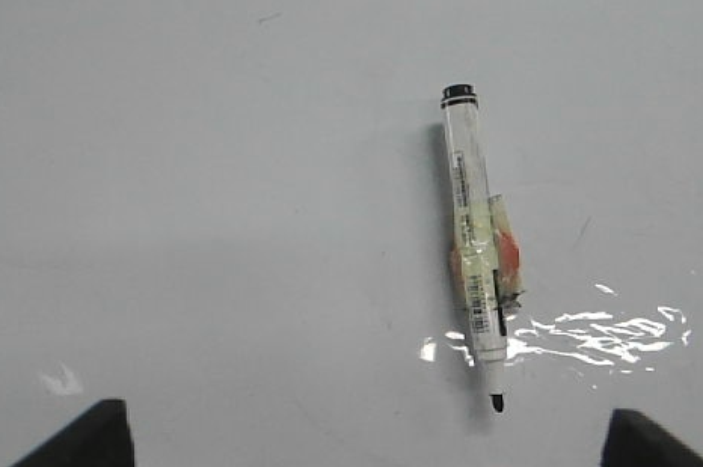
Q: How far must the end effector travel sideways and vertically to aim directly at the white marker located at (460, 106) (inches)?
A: 1.6 inches to the right, 0.7 inches up.
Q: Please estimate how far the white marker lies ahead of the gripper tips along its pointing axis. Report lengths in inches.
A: Around 8.4 inches.
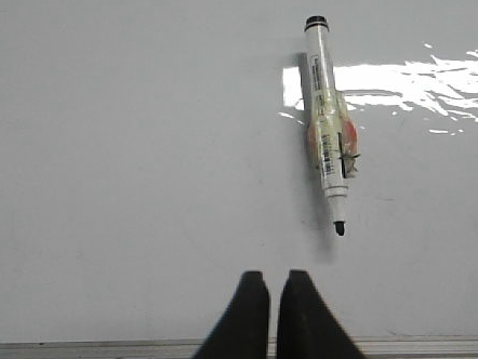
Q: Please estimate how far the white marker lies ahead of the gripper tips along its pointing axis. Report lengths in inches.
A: Around 7.6 inches.
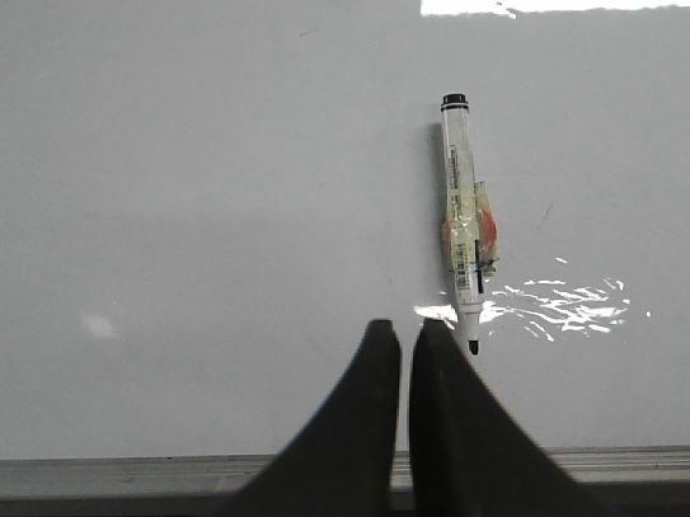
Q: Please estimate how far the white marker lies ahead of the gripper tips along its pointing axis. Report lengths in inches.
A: Around 8.1 inches.
